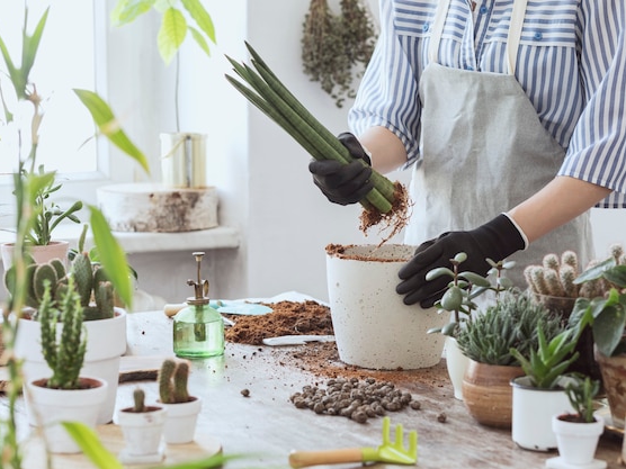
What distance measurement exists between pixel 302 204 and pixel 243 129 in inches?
13.2

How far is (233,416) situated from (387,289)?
1.24 feet

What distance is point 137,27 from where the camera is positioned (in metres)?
3.57

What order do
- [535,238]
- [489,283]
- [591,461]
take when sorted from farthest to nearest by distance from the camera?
1. [535,238]
2. [489,283]
3. [591,461]

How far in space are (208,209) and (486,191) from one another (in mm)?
1443

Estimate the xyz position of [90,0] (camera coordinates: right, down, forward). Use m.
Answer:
(-0.77, -0.81, 3.52)

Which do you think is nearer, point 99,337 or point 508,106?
point 99,337

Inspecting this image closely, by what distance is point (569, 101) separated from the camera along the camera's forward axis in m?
2.05

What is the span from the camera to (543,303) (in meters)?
1.37

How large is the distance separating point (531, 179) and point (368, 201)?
1.40 feet

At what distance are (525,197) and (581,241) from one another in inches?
6.7

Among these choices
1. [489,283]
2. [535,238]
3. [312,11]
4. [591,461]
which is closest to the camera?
[591,461]

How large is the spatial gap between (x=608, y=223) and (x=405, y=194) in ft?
5.98

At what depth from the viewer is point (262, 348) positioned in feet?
5.95

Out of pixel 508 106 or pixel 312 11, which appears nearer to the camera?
pixel 508 106

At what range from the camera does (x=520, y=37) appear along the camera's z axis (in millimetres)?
2060

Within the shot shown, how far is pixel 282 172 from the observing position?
341 cm

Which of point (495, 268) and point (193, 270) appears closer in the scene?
point (495, 268)

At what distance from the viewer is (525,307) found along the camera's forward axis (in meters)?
1.33

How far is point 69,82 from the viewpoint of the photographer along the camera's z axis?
354 centimetres

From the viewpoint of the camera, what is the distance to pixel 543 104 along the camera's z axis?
6.80 ft

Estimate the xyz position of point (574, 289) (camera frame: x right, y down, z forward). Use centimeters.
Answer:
(35, 7, 137)

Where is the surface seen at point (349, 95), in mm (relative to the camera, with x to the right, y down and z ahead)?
(126, -479, 3475)
